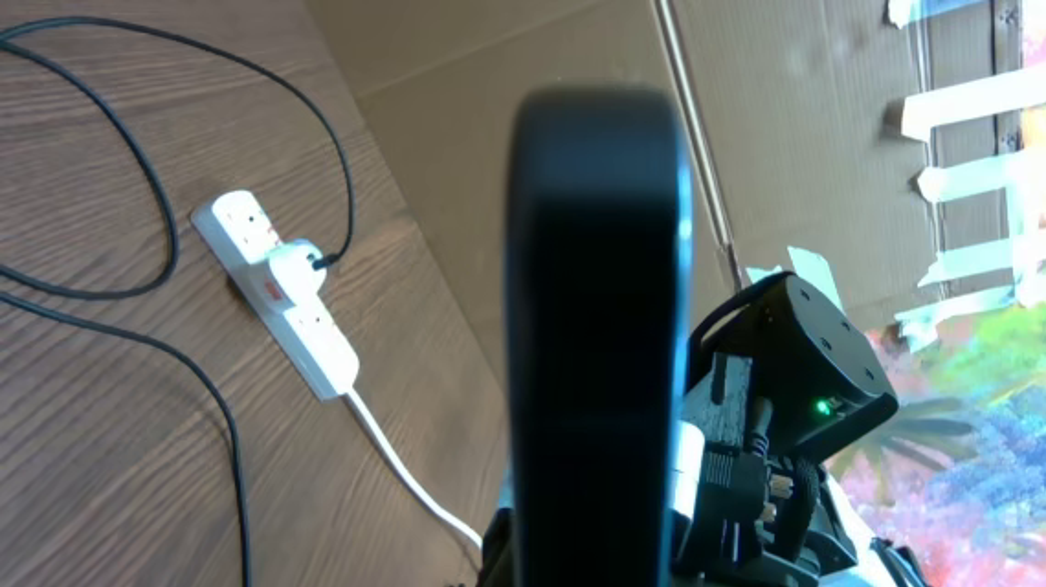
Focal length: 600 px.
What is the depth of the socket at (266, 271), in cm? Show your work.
Real size ~ 20.3 cm
Opposite edges: (216, 200), (349, 387)
Apparent size = sqrt((349 - 216)**2 + (387 - 200)**2) = 229 px
Depth = focal length * real size / apparent size = 600 * 20.3 / 229 = 53.2 cm
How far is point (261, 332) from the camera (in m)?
0.534
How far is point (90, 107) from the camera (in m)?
0.434
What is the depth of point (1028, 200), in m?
0.854
